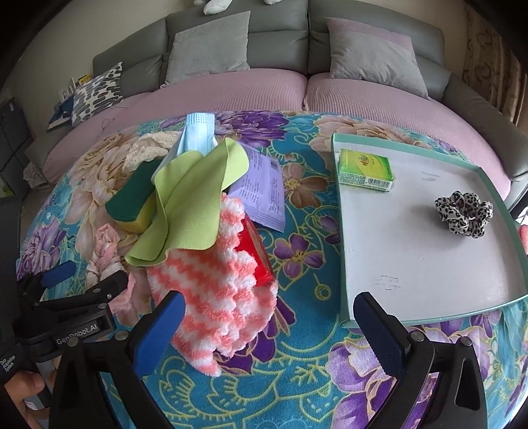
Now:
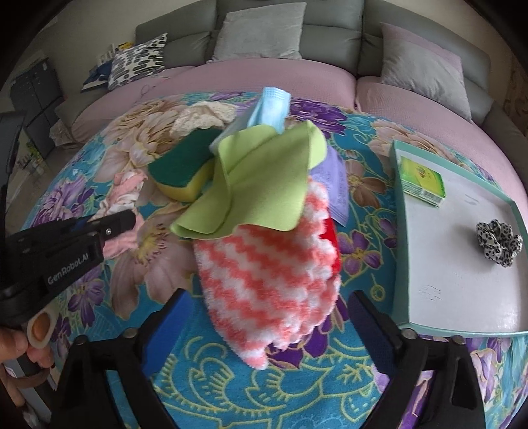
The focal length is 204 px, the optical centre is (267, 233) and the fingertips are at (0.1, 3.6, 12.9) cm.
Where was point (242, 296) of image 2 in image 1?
[185, 311]
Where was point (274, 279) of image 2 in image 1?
[206, 293]
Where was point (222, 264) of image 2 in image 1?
[167, 285]
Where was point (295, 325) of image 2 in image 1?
[233, 333]
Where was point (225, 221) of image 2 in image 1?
[163, 247]
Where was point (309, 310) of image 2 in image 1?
[242, 318]
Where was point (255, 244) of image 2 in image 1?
[192, 263]
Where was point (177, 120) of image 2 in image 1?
[128, 155]
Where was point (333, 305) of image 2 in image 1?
[273, 310]
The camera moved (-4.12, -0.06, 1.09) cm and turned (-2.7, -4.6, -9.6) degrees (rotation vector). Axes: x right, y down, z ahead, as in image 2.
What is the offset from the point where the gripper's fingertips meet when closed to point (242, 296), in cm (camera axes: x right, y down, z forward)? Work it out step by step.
Same point in image 1: (185, 311)
Lens distortion: too large to triangulate
Depth by eye: about 12.9 cm
Right of the camera: about -1.6 cm
Down from the camera: about 4.2 cm
Offset = (right, down, depth) - fingertips = (-1.6, 4.2, 12.9) - (0.1, 3.6, 12.9) = (-1.7, 0.6, 0.0) cm
Between the fingers? yes
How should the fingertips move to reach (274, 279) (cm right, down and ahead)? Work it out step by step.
Same point in image 1: (206, 293)
Lens distortion: small
Corrected for the turn = (206, 293) rotated by (2.7, 4.6, 9.6) degrees = (216, 272)
Disparity in x = 216 - 274 = -58 px
Pixels from centre = 216 - 267 = -51 px
Depth = (focal length * move right - pixels from centre * move ahead) / disparity = (204 * (-4.12) - (-51) * 1.09) / (-58) = (-840.48 - (-55.59)) / (-58) = -784.89 / (-58) = 13.5 cm
Right of the camera = (x - centre x) * depth / focal length = (274 - 267) * 13.5 / 204 = 0.5 cm
Down from the camera = (y - centre y) * depth / focal length = (279 - 233) * 13.5 / 204 = 3.0 cm
Offset = (right, down, depth) - fingertips = (0.5, 3.0, 13.5) - (0.1, 3.6, 12.9) = (0.4, -0.6, 0.6) cm
Between the fingers? maybe
